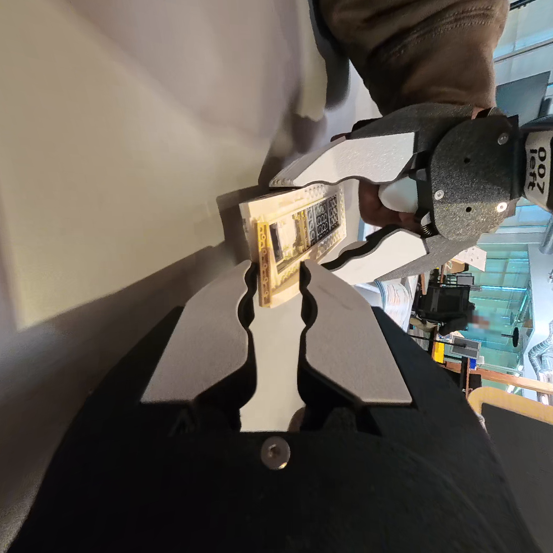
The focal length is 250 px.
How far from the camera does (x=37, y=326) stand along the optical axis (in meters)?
0.091

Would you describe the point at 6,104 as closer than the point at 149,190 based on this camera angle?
Yes

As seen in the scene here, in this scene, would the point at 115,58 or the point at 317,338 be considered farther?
the point at 115,58

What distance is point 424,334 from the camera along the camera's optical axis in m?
4.462

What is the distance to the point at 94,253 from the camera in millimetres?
104

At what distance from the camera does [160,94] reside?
0.122 meters

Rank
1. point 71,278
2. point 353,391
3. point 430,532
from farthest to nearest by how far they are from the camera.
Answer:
point 71,278 → point 353,391 → point 430,532

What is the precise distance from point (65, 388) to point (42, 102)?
0.104m

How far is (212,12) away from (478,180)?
183mm

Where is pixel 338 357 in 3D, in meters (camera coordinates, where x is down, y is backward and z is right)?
(0.024, -0.073, 0.019)

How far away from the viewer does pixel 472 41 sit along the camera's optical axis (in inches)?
7.34

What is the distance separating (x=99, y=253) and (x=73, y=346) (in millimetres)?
38

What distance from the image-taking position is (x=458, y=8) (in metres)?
0.180

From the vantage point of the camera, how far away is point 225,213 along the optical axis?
15.7 centimetres

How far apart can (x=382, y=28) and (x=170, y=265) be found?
0.246m

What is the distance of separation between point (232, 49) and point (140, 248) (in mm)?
134

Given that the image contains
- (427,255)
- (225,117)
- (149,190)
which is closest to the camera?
(149,190)

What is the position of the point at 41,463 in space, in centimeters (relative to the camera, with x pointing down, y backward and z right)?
(7.0, -9.3, -8.7)

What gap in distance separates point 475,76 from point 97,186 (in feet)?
0.885

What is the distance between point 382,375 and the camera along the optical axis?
0.224ft

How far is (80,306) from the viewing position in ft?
0.330

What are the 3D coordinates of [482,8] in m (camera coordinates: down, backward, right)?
(-0.190, -0.179, 0.148)

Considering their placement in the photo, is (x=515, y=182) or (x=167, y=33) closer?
(x=167, y=33)
